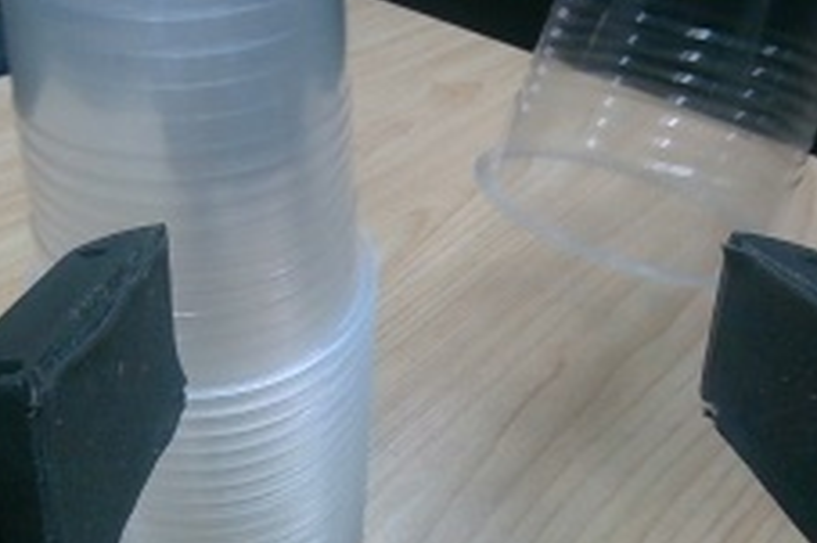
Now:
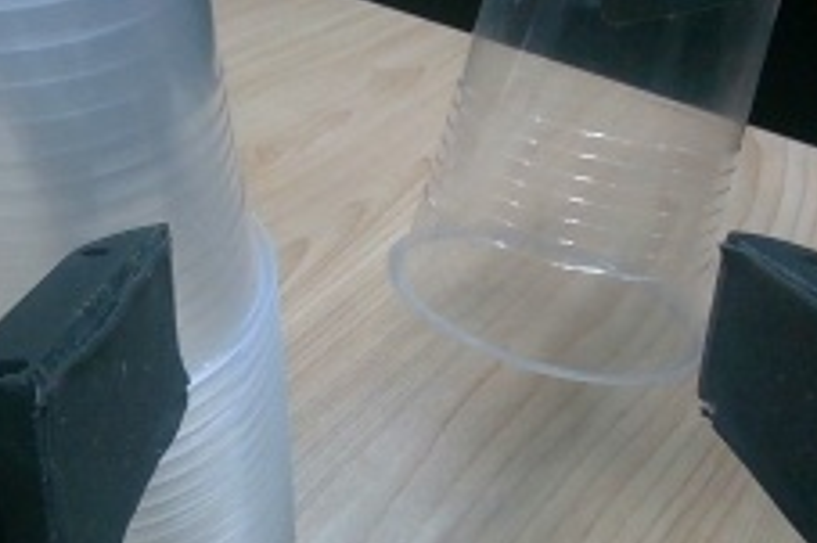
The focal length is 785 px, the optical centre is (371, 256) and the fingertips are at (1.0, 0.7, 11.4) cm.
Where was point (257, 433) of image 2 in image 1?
[342, 428]
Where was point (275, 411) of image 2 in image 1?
[362, 408]
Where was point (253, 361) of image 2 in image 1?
[346, 359]
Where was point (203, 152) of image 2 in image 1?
[327, 155]
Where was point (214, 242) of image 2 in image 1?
[327, 242]
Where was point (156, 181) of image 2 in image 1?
[287, 180]
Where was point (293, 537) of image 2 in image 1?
[362, 526]
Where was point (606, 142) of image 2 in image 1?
[672, 150]
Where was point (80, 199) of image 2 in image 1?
[215, 193]
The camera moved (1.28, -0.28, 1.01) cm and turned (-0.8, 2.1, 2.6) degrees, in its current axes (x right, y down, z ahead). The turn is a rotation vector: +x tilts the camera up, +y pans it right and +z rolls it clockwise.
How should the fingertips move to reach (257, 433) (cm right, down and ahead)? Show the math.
In image 1: (342, 428)
Lens distortion: small
Without the rotation = (342, 428) rotated by (0.8, -2.1, -2.6) degrees = (321, 419)
Parallax in x = 321 − 257 = 64 px
Pixels from centre = 321 − 371 = -50 px
Depth = (focal length × move right − pixels from centre × move ahead) ÷ parallax = (785 × 1.28 − (-50) × 1.01) ÷ 64 = (1004.8 − (-50.5)) ÷ 64 = 1055.3 ÷ 64 = 16.5 cm
Right of the camera = (x − centre x) × depth ÷ focal length = (257 − 371) × 16.5 ÷ 785 = -2.4 cm
Down from the camera = (y − centre y) × depth ÷ focal length = (433 − 256) × 16.5 ÷ 785 = 3.7 cm
Offset = (right, down, depth) − fingertips = (-2.4, 3.7, 16.5) − (1.0, 0.7, 11.4) = (-3.4, 3.0, 5.1) cm
Between the fingers? no
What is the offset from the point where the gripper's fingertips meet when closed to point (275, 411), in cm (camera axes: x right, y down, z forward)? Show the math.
In image 1: (362, 408)
Lens distortion: small
Without the rotation = (362, 408) rotated by (0.8, -2.1, -2.6) degrees = (340, 398)
Parallax in x = 340 − 275 = 65 px
Pixels from centre = 340 − 371 = -31 px
Depth = (focal length × move right − pixels from centre × move ahead) ÷ parallax = (785 × 1.28 − (-31) × 1.01) ÷ 65 = (1004.8 − (-31.31)) ÷ 65 = 1036.11 ÷ 65 = 15.9 cm
Right of the camera = (x − centre x) × depth ÷ focal length = (275 − 371) × 15.9 ÷ 785 = -1.9 cm
Down from the camera = (y − centre y) × depth ÷ focal length = (411 − 256) × 15.9 ÷ 785 = 3.1 cm
Offset = (right, down, depth) − fingertips = (-1.9, 3.1, 15.9) − (1.0, 0.7, 11.4) = (-2.9, 2.4, 4.5) cm
Between the fingers? no
